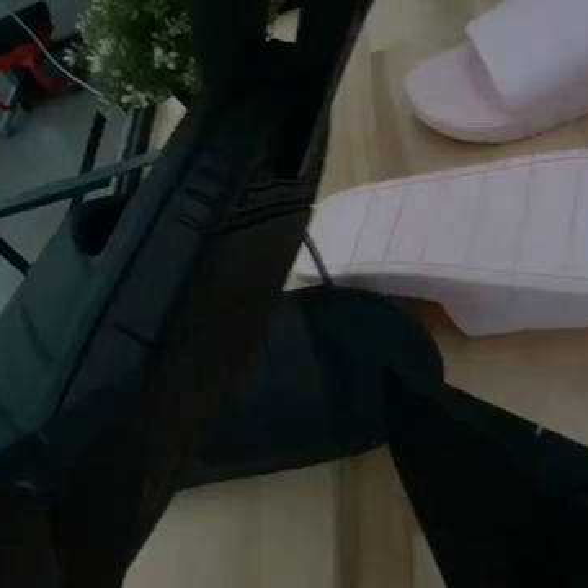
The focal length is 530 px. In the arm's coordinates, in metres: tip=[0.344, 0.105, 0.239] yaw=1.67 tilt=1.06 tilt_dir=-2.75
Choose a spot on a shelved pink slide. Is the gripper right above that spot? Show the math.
Shelved pink slide: at (551, 239)
Going straight down, the gripper lands at: (449, 572)
Offset right in the picture ≈ 0.096 m
Offset up in the picture ≈ 0.139 m
Picture right, in the arm's axes = (cos(yaw), sin(yaw)) = (cos(1.67), sin(1.67)) = (-0.099, 0.995)
Picture up, in the arm's axes = (-sin(yaw), cos(yaw)) = (-0.995, -0.099)
Move = offset right × picture right + offset up × picture up = 0.096 × (-0.099, 0.995) + 0.139 × (-0.995, -0.099) = (-0.148, 0.082) m
Target = tip + move = (0.344, 0.105) + (-0.148, 0.082) = (0.196, 0.187) m
Distance to move = √((-0.148)² + 0.082²) = 0.169 m
Lined up (within 0.02 m)? 0.169 ≥ 0.02, so no
